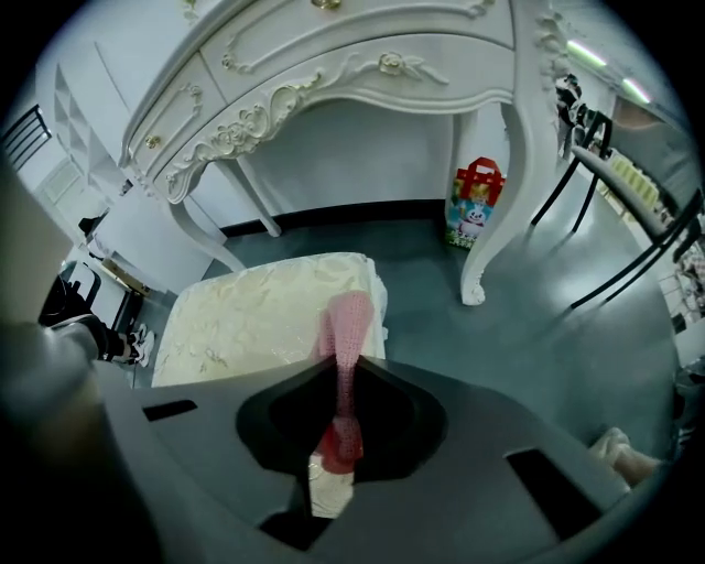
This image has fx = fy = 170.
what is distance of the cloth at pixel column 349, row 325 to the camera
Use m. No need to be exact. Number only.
0.10
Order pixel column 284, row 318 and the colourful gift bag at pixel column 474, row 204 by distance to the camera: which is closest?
pixel column 284, row 318
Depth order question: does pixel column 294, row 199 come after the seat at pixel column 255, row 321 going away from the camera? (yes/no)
Yes
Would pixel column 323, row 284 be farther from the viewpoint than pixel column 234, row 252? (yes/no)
No
